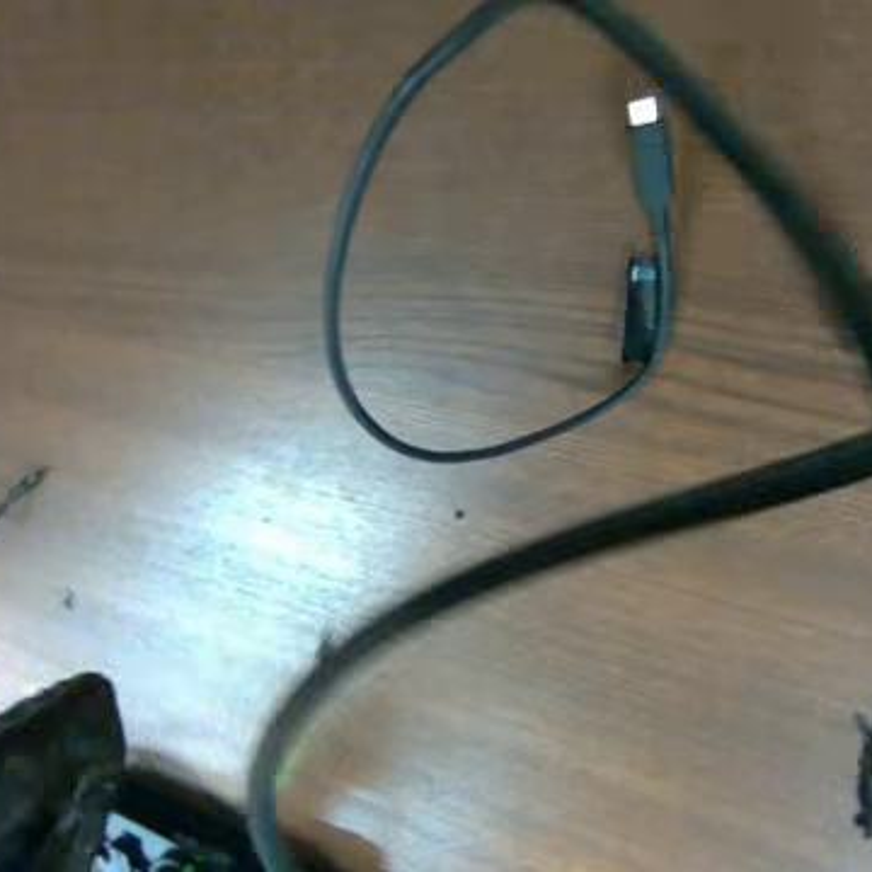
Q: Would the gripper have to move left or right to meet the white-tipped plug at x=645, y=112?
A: Right.
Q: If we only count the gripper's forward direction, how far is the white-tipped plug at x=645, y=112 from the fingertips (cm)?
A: 18.8 cm.
